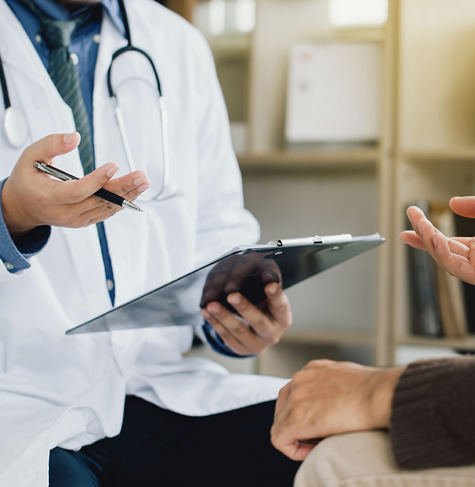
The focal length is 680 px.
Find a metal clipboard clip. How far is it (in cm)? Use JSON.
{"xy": [313, 240], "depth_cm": 72.6}
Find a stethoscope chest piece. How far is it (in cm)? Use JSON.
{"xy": [15, 127], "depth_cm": 90.1}
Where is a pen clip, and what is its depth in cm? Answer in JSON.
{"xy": [54, 171], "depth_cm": 70.2}
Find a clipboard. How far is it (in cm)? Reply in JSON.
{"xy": [231, 279], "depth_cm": 80.2}
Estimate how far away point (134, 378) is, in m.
0.94
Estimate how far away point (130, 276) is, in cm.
96.1
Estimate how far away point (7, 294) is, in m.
0.88
